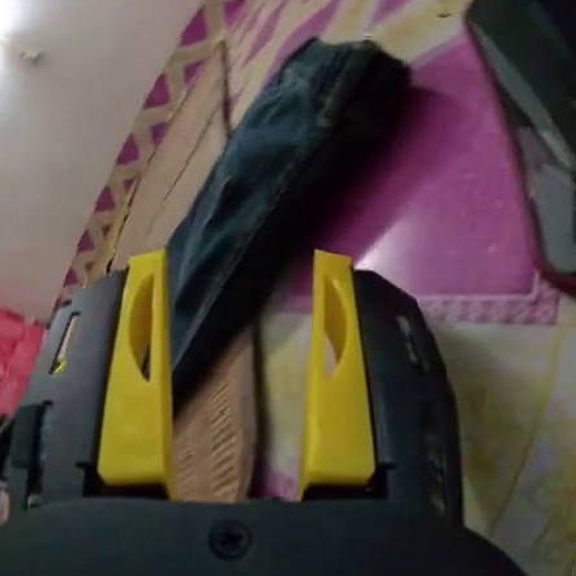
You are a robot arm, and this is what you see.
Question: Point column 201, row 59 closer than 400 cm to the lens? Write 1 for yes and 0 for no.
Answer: 1

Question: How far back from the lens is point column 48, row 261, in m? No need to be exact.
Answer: Along the camera's viewing axis, point column 48, row 261 is 2.71 m out.

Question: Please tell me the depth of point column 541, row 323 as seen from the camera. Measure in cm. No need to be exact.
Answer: The range from the camera to point column 541, row 323 is 12 cm.

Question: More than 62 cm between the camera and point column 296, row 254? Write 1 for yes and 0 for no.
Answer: 0

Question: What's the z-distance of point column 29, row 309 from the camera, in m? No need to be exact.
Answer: Measured from the camera, point column 29, row 309 is 3.09 m away.

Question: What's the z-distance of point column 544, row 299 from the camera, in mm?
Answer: The distance from the camera to point column 544, row 299 is 124 mm.

